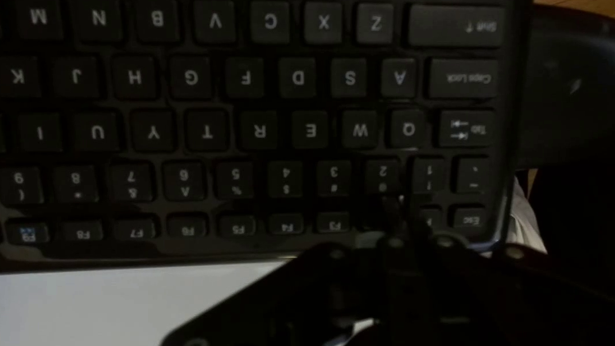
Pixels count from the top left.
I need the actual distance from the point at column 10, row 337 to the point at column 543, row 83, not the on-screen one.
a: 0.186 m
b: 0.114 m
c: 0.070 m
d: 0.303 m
d
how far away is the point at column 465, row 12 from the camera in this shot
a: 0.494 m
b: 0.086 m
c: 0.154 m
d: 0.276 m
c
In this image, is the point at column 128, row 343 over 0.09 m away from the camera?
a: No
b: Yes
b
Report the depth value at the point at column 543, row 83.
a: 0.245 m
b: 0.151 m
a
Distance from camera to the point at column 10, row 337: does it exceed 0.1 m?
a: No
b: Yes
b
